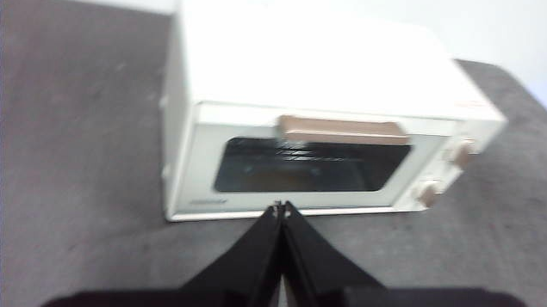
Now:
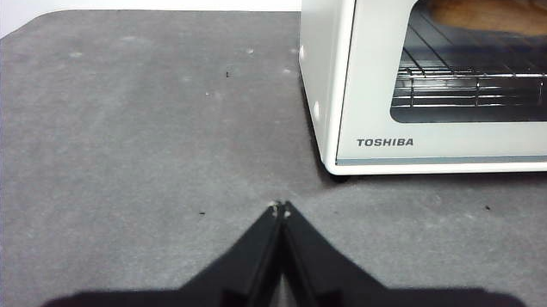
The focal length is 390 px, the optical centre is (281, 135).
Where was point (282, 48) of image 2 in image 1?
[150, 67]
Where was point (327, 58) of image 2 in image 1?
[174, 147]
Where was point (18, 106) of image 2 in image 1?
out of view
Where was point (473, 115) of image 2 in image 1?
[263, 190]
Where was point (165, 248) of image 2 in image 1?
[43, 276]
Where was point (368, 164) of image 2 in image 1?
[196, 214]
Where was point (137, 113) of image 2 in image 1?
[9, 140]
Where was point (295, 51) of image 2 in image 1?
[160, 73]
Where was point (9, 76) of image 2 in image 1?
out of view
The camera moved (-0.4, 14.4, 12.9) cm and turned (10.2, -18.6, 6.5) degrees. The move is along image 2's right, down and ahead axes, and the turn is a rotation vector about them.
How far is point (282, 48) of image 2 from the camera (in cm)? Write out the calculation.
Same point in image 1: (150, 67)
Lens distortion: small
Without the rotation = (150, 67) rotated by (-10.2, 18.6, -6.5) degrees = (280, 147)
Parallax in y = 147 - 48 = 99 px
Pixels from centre = 147 - 135 = 12 px
Depth = (focal length * move down - pixels from centre * move ahead) / parallax = (390 * 14.4 - 12 * 12.9) / 99 = (5616 - 154.8) / 99 = 5461.2 / 99 = 55.2 cm
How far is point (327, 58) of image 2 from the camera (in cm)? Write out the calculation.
Same point in image 1: (174, 147)
Lens distortion: small
Without the rotation = (174, 147) rotated by (-10.2, 18.6, -6.5) degrees = (308, 221)
Parallax in y = 221 - 58 = 163 px
Pixels from centre = 221 - 135 = 86 px
Depth = (focal length * move down - pixels from centre * move ahead) / parallax = (390 * 14.4 - 86 * 12.9) / 163 = (5616 - 1109.4) / 163 = 4506.6 / 163 = 27.6 cm
